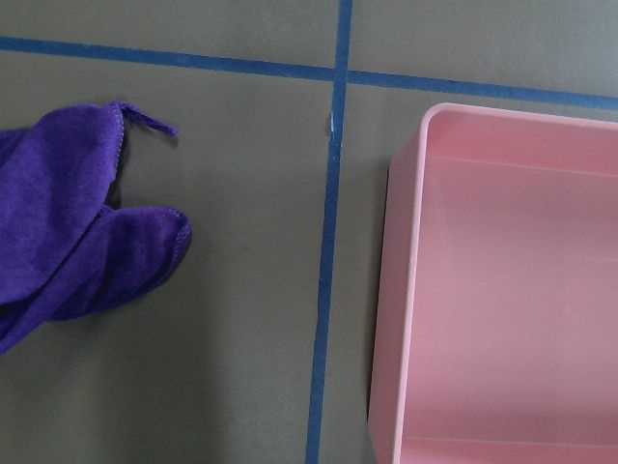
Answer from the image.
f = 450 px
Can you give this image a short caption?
Purple cloth and pink bin on either side of a blue line.
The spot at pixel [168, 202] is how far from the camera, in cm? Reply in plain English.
It's 33.6 cm away.
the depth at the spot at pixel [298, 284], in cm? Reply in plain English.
Roughly 34.3 cm.
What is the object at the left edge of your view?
It is a crumpled purple cloth with a small loop or strip sticking out at the top.
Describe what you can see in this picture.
A purple cloth and an empty pink plastic bin, both partly out of frame, rest on a grey surface marked with crossing blue lines.
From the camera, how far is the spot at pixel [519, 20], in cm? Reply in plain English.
Close to 35.4 cm.
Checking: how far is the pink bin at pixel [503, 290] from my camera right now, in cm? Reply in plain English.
35.2 cm.
